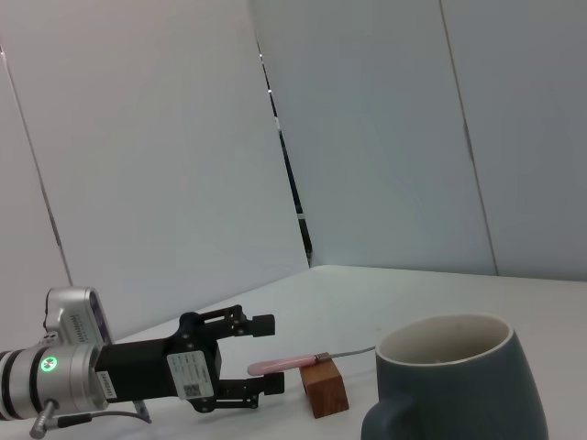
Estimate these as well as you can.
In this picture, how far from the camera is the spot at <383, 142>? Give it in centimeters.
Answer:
Roughly 86.4 centimeters.
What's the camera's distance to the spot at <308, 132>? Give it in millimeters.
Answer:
Roughly 1025 millimeters.
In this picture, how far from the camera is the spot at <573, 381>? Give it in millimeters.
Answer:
Roughly 420 millimeters.
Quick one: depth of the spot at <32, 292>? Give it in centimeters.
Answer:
Roughly 83.7 centimeters.
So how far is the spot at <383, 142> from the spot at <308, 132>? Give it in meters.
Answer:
Roughly 0.202 meters.
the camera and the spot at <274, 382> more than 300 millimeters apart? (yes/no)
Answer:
Yes.
